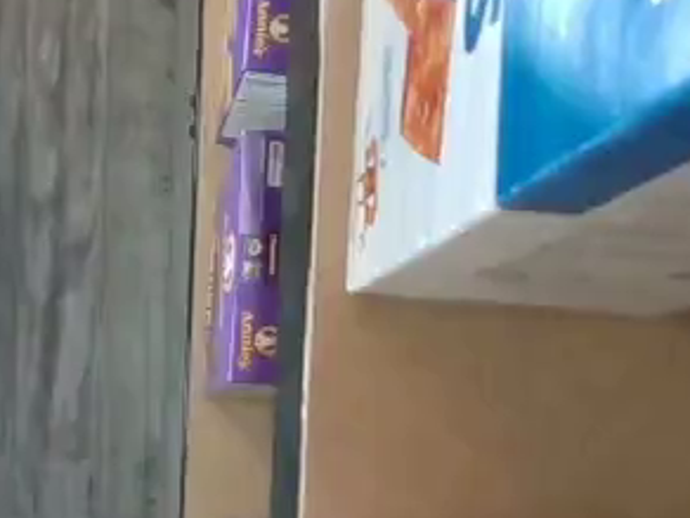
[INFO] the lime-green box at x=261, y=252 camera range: not found
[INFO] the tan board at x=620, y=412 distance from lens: 32.6 centimeters
